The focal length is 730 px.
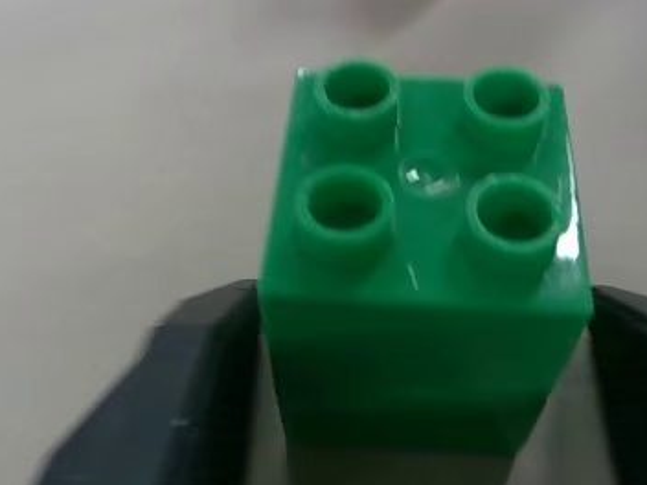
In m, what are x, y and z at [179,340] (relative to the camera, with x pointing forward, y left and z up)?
(0.082, 0.016, -0.011)

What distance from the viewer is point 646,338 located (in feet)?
0.268

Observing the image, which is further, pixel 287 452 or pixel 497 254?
pixel 287 452

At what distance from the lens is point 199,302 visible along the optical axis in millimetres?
95

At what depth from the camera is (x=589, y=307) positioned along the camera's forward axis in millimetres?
71

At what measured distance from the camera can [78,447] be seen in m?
0.067

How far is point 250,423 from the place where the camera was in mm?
99

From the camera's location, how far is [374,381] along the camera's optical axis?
0.283ft

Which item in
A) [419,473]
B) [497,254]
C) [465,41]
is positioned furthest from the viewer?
[465,41]

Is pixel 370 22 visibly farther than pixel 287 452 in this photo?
Yes

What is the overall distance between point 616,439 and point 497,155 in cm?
4.1

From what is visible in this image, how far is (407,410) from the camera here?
92mm

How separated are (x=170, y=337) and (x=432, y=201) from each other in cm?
3.3

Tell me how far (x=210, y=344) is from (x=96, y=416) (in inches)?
0.62

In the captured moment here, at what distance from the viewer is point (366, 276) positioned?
0.246ft

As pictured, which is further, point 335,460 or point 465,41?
point 465,41

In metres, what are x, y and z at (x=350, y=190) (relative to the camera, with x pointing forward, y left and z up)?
(0.078, -0.003, 0.006)

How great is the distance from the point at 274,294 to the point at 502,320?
2.3cm

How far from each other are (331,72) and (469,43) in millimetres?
79

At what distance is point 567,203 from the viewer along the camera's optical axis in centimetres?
8.0

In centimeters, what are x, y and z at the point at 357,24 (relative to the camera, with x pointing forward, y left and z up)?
(16.3, -0.8, 4.9)

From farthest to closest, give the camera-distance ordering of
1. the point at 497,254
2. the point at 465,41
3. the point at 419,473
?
the point at 465,41
the point at 419,473
the point at 497,254
